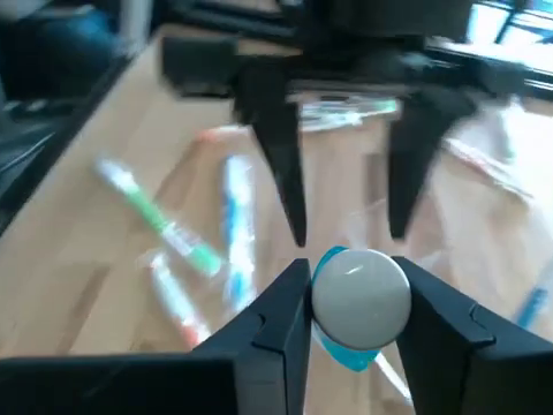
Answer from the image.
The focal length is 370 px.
nearer item, pixel 154,152 vs pixel 429,368:
Pixel 429,368.
farther object (pixel 456,344 | pixel 449,163):
Pixel 449,163.
farther from lens, pixel 95,301 or pixel 421,385:
Pixel 95,301.
pixel 422,375 camera range:
7.6 centimeters.
Euclidean pixel 154,152–pixel 429,368:
38.7 centimeters.
measured distance pixel 449,163 to pixel 95,301:
40.9 centimeters.
